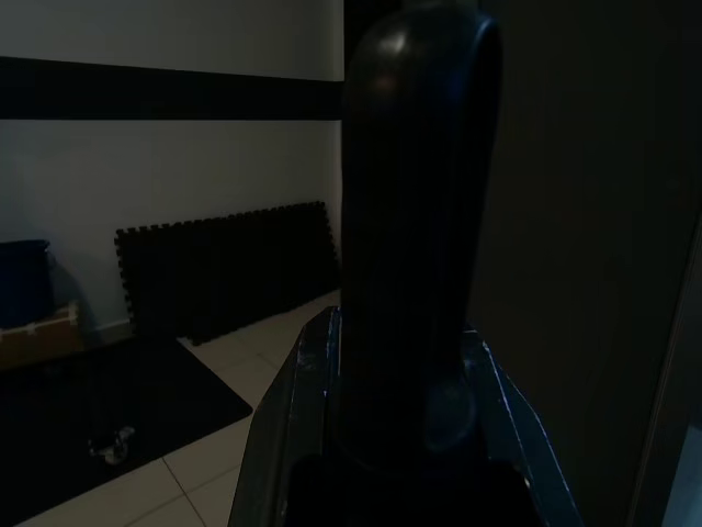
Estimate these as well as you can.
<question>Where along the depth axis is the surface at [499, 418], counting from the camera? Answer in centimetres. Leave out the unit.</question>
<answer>6.8</answer>
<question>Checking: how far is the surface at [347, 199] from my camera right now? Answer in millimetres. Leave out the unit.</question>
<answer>69</answer>
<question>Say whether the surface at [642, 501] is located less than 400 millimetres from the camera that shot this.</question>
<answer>No.</answer>
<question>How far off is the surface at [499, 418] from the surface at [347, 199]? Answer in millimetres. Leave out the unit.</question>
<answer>41</answer>
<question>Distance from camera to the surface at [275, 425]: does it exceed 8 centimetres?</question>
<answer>No.</answer>
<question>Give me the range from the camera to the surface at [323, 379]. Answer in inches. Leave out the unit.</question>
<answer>2.8</answer>
